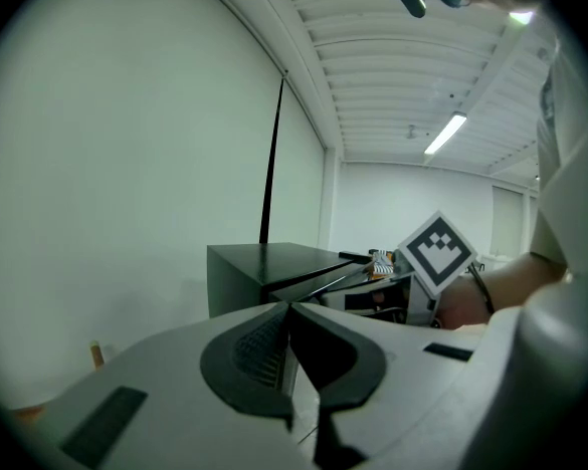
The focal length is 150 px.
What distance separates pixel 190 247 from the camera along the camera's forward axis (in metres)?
0.627

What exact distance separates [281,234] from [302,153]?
1050mm

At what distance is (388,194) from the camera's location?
3.280 metres

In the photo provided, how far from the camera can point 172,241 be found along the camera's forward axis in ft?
1.763

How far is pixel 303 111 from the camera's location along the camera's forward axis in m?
1.593

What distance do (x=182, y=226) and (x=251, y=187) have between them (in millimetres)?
547

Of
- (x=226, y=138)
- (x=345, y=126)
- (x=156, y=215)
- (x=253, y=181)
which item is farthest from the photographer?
(x=345, y=126)

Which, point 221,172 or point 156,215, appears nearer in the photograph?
point 156,215

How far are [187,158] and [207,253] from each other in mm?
447

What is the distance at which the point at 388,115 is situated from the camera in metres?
1.810

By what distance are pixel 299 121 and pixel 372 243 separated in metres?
3.123

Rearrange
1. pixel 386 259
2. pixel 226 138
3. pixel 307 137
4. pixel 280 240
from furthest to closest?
pixel 386 259 > pixel 307 137 > pixel 280 240 > pixel 226 138

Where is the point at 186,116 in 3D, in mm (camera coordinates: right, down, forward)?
(-471, -520, 469)

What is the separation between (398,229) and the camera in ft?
10.658

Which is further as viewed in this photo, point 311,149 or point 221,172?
point 311,149

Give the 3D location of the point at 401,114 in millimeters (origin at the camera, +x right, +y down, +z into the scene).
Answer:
(1704, -1845, 1692)

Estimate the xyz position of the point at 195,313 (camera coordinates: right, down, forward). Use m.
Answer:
(-0.522, 0.431, 0.677)

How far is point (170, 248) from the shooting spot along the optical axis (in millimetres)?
532

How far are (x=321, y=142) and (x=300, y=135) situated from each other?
3.627 feet

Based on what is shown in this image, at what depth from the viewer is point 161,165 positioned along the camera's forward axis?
1.434 feet

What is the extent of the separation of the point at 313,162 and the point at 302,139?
1.691ft

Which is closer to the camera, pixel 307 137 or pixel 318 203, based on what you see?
pixel 307 137

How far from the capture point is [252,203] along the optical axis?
1.032m
